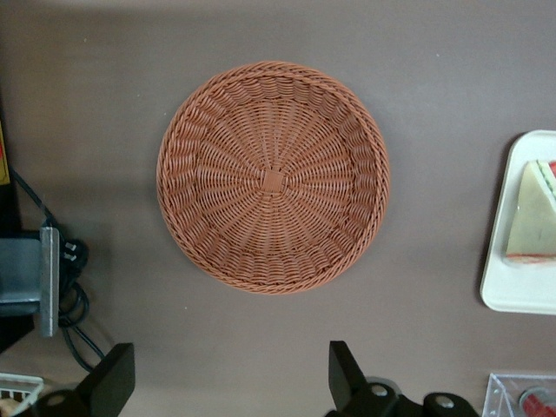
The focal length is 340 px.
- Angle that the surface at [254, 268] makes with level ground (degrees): 48°
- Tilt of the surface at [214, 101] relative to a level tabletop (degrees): 59°
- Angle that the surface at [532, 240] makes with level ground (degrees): 87°
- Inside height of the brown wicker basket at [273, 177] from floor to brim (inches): 1.8 in
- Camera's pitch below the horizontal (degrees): 79°
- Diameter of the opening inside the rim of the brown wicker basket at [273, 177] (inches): 10.6 in
